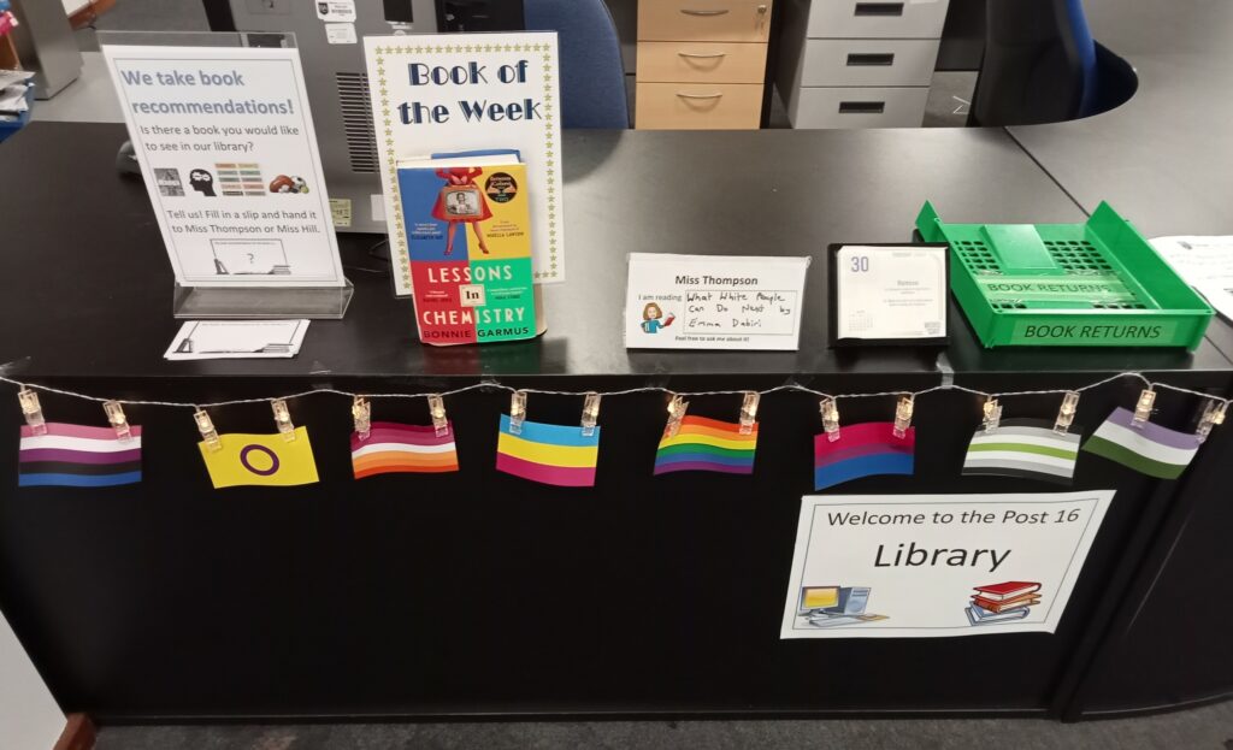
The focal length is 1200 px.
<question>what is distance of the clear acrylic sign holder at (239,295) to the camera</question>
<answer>Roughly 1.34 metres from the viewpoint.</answer>
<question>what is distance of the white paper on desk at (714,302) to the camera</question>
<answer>Roughly 1.27 metres from the viewpoint.</answer>
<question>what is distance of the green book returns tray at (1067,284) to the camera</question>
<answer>Roughly 1.34 metres from the viewpoint.</answer>
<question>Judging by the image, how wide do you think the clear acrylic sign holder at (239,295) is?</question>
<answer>roughly 0.19 metres</answer>
